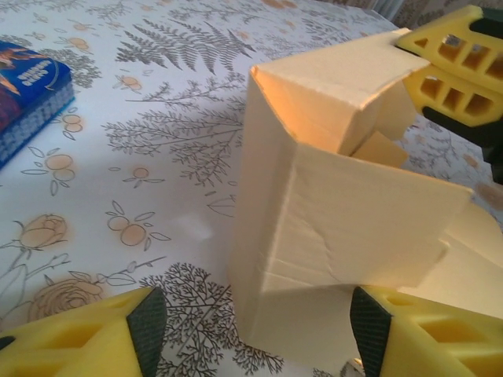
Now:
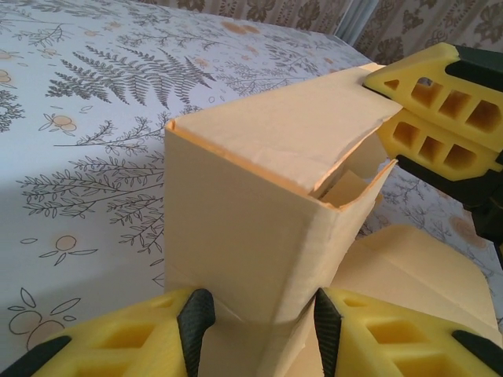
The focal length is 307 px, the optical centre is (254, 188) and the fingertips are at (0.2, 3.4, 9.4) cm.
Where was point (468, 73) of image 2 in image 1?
[489, 29]
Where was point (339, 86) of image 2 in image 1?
[374, 46]
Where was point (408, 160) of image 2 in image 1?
[432, 110]
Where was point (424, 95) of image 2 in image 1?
[450, 52]
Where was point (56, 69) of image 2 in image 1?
[122, 39]
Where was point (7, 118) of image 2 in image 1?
[89, 77]
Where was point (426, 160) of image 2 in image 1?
[448, 109]
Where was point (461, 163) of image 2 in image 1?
[480, 110]
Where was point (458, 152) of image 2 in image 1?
[477, 100]
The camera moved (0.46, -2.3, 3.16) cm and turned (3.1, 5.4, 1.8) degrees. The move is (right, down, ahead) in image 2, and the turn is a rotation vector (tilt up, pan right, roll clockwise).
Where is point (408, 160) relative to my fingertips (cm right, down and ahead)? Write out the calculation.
In image 1: (432, 110)
Lens distortion: small
Without the rotation = (432, 110) rotated by (-3.1, -5.4, -1.8) degrees = (391, 126)
Shift in y = 126 - 160 = -34 px
Pixels from centre = 126 - 188 = -62 px
Depth = (focal length * move down - pixels from centre * move ahead) / shift = (307 * (-2.3) - (-62) * 3.16) / (-34) = (-706.1 - (-195.92)) / (-34) = -510.18 / (-34) = 15.0 cm
Right of the camera = (x - centre x) * depth / focal length = (408 - 254) * 15.0 / 307 = 7.5 cm
Down from the camera = (y - centre y) * depth / focal length = (160 - 188) * 15.0 / 307 = -1.4 cm
From the fingertips = (right, down, depth) - fingertips = (7.5, -1.4, 15.0) - (0.2, 3.4, 9.4) = (7.3, -4.8, 5.6) cm
Between the fingers? no
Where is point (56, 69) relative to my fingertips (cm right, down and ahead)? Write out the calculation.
In image 1: (122, 39)
Lens distortion: small
Without the rotation = (122, 39) rotated by (-3.1, -5.4, -1.8) degrees = (85, 57)
Shift in x = 85 - 56 = 29 px
Pixels from centre = 85 - 254 = -169 px
Depth = (focal length * move right - pixels from centre * move ahead) / shift = (307 * 0.46 - (-169) * 3.16) / 29 = (141.22 - (-534.04)) / 29 = 675.26 / 29 = 23.3 cm
Right of the camera ~ -15.2 cm
Down from the camera ~ -9.2 cm
From the fingertips = (right, down, depth) - fingertips = (-15.2, -9.2, 23.3) - (0.2, 3.4, 9.4) = (-15.4, -12.6, 13.9) cm
Between the fingers? no
